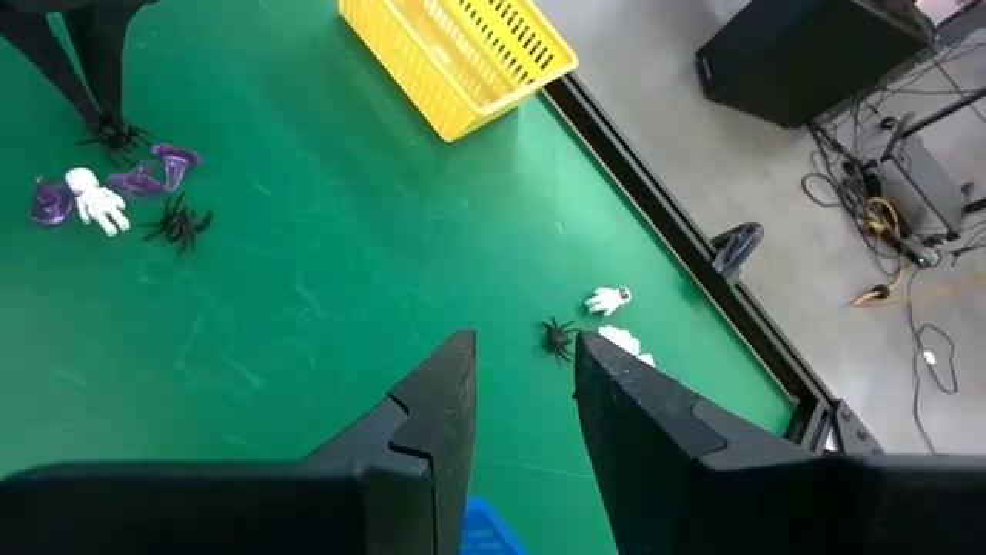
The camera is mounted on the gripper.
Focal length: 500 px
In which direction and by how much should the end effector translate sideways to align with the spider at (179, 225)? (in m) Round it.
Left 0.17 metres.
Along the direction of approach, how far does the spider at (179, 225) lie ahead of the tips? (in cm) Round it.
Around 15 centimetres.
